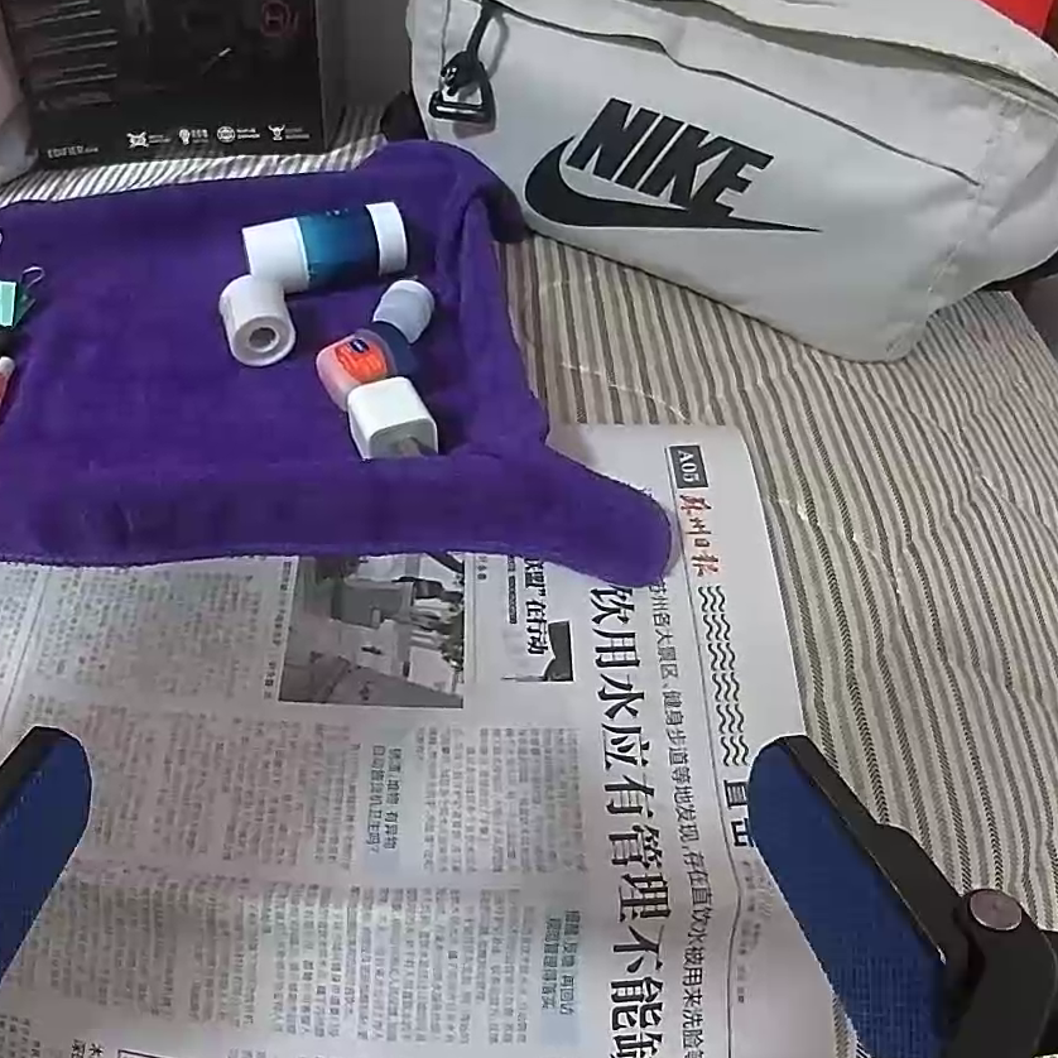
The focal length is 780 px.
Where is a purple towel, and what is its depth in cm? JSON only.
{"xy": [135, 445], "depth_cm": 30.8}
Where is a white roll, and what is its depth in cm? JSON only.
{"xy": [254, 307], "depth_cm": 31.8}
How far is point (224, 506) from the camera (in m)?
0.260
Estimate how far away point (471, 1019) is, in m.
0.183
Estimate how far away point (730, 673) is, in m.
0.246
